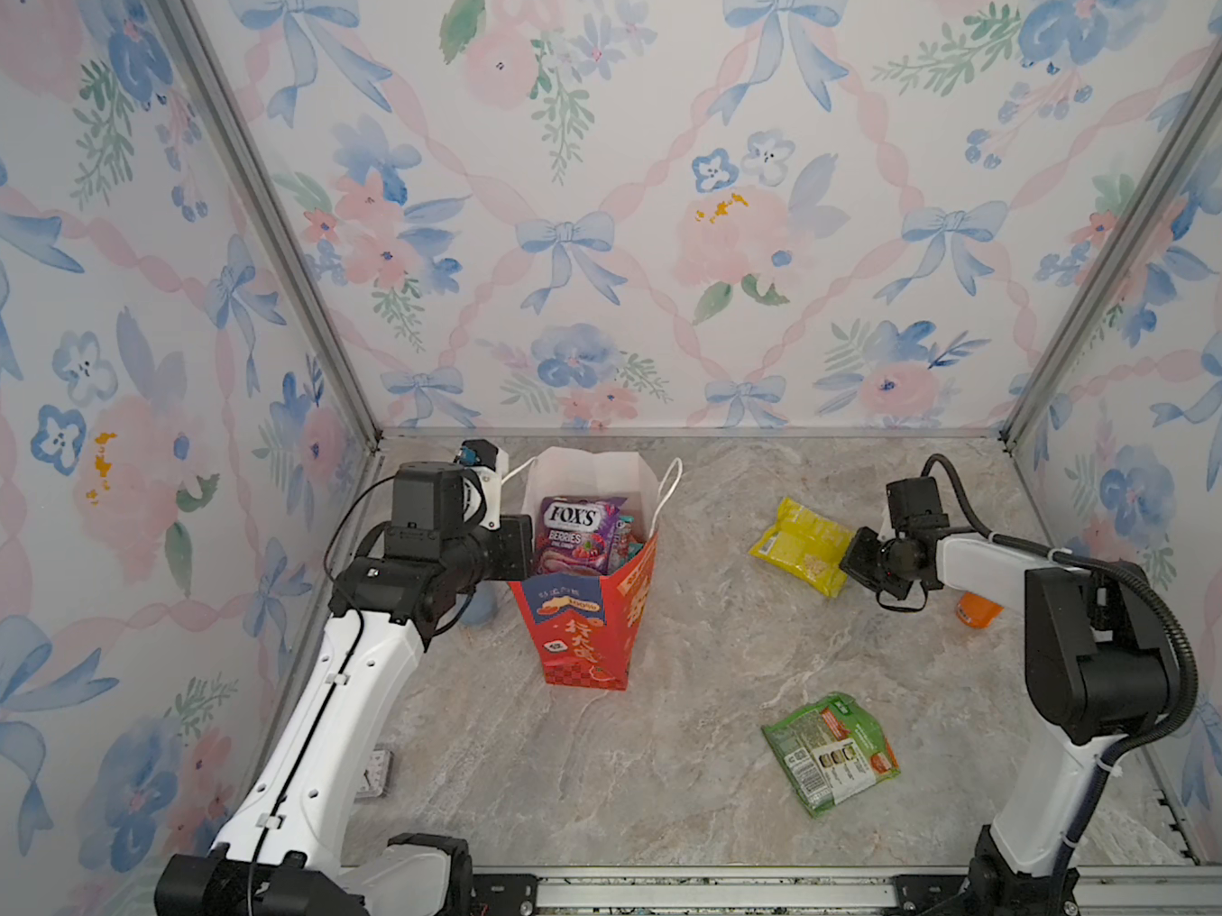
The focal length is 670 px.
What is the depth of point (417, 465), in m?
0.608
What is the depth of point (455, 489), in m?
0.607
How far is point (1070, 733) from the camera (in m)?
0.543
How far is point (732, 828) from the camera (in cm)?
81.6
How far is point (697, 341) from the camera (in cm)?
112.5
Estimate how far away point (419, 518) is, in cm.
58.0
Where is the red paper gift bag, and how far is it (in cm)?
(583, 628), 81.0 cm
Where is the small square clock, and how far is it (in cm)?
(374, 783), 81.8 cm
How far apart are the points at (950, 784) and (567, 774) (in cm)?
48.2
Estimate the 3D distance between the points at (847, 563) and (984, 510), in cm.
35.9
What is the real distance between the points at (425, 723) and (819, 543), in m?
0.626
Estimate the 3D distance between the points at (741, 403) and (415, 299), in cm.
57.8
